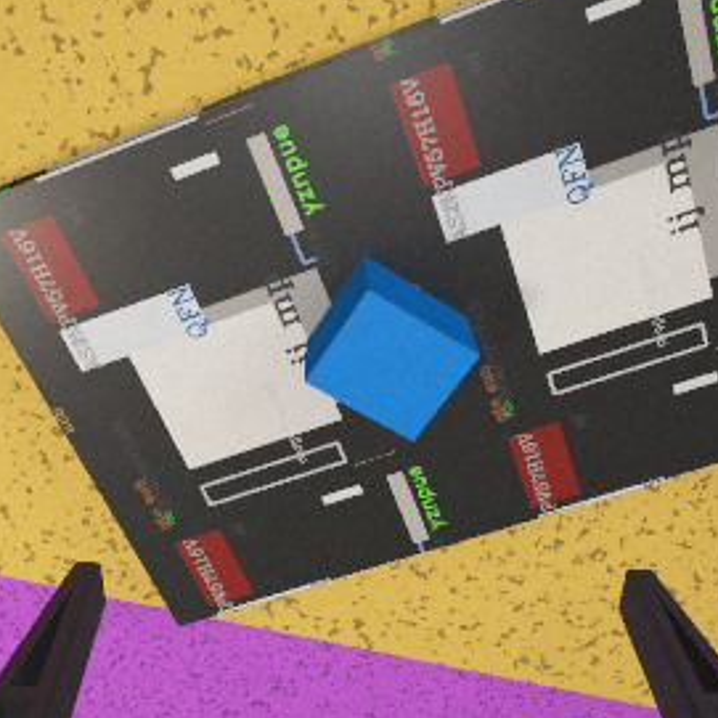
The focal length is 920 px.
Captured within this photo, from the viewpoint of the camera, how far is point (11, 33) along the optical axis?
0.818ft

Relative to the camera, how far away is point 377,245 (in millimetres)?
268

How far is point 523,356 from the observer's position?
286 mm

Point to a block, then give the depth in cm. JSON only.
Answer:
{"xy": [388, 351], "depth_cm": 25.4}

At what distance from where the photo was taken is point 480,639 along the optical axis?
35.3cm

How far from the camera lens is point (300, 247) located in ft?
0.878

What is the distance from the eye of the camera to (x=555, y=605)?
34.7 centimetres

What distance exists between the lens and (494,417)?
29.6cm

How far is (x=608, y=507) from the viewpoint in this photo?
1.074 ft

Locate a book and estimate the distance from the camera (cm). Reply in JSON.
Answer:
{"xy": [499, 192], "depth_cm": 26.3}
